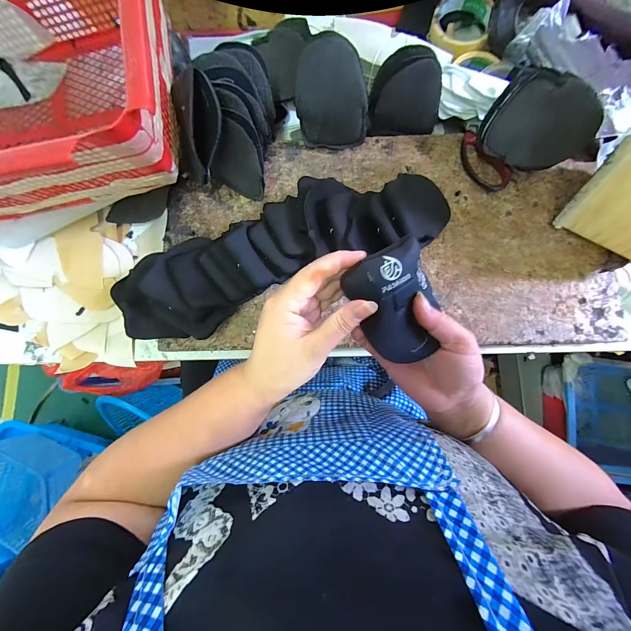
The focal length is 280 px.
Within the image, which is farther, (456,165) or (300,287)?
(456,165)

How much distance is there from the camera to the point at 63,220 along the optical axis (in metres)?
0.390

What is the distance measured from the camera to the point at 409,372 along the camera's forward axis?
260 mm

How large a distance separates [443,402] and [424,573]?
0.130 m

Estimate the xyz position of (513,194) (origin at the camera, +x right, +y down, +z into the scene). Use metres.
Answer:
(0.268, -0.164, 0.385)

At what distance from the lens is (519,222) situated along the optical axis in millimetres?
380

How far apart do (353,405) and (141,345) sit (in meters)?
0.304

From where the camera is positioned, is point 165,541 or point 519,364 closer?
point 165,541

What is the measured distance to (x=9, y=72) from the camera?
0.372 meters

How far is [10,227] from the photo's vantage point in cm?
37.0

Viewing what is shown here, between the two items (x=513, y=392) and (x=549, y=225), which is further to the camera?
(x=513, y=392)

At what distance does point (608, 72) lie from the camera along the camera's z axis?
37.7cm

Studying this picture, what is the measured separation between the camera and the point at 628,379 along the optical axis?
0.833 metres

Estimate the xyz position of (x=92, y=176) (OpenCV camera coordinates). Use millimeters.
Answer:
(-216, -135, 277)

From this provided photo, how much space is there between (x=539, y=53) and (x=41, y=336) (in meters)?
0.759

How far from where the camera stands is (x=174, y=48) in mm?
391

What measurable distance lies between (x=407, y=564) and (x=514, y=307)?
324 mm

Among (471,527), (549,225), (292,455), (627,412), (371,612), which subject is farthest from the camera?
(627,412)

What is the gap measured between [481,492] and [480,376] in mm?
88

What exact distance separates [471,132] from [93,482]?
583 millimetres

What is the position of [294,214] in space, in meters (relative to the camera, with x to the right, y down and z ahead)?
(-0.026, -0.124, 0.349)

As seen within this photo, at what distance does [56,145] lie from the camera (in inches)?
8.09

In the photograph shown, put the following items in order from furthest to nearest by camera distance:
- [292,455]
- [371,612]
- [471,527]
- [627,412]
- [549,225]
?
[627,412] > [549,225] > [292,455] > [471,527] > [371,612]
